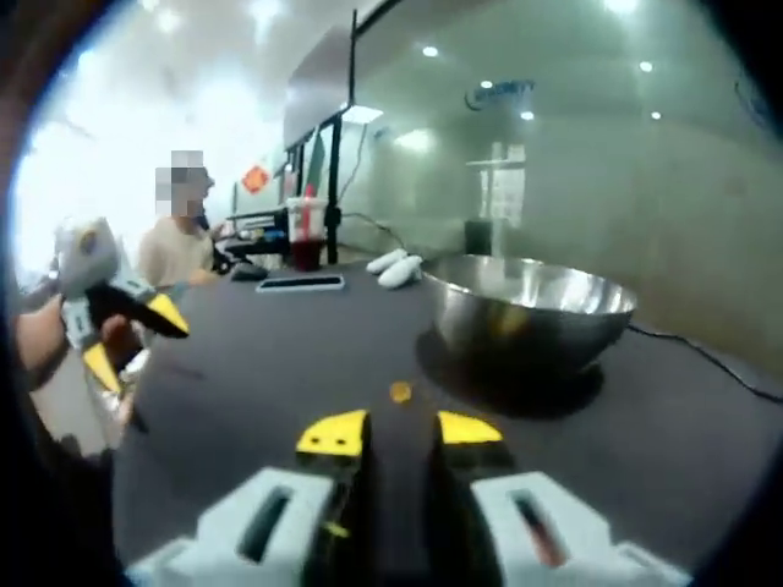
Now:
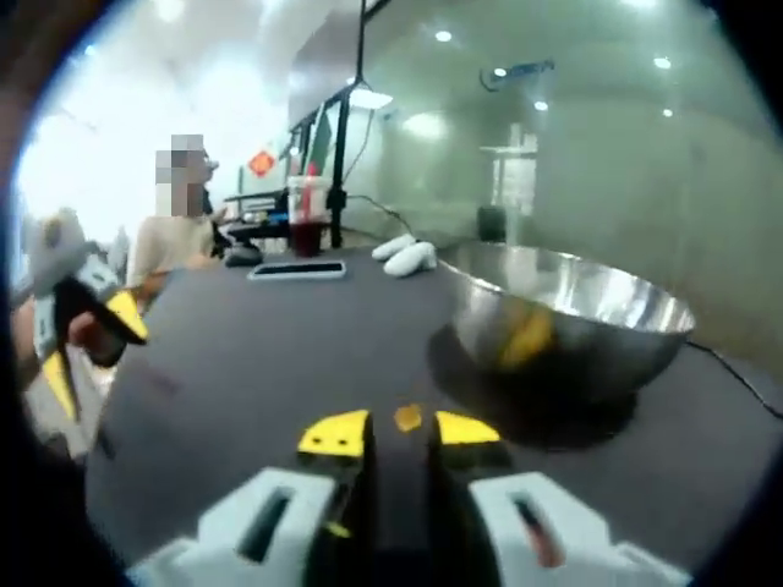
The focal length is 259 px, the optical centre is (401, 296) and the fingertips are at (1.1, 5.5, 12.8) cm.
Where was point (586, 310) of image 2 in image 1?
[550, 305]
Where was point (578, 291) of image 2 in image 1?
[542, 292]
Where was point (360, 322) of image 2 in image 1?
[359, 326]
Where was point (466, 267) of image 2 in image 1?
[446, 277]
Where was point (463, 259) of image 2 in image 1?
[443, 271]
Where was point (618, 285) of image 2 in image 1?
[577, 284]
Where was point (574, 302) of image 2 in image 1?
[539, 301]
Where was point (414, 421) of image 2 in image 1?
[404, 394]
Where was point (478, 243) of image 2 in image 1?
[460, 256]
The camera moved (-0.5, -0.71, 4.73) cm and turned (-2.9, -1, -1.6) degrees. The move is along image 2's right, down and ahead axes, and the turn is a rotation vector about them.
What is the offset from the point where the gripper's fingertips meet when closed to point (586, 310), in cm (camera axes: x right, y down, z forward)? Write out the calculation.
Match in image 1: (550, 305)
Lens distortion: too large to triangulate
Depth ~ 19.2 cm
Right of the camera ~ 17.0 cm
Down from the camera ~ 1.3 cm
From the fingertips = (right, down, depth) - fingertips = (17.0, 1.3, 19.2) - (1.1, 5.5, 12.8) = (15.9, -4.2, 6.4) cm
Is that point where the fingertips would close? no
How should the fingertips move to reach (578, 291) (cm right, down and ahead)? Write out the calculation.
Match in image 1: (542, 292)
Lens distortion: too large to triangulate
Depth ~ 20.7 cm
Right of the camera ~ 17.1 cm
Down from the camera ~ -0.4 cm
From the fingertips = (right, down, depth) - fingertips = (17.1, -0.4, 20.7) - (1.1, 5.5, 12.8) = (16.0, -5.9, 7.9) cm
Is that point where the fingertips would close? no
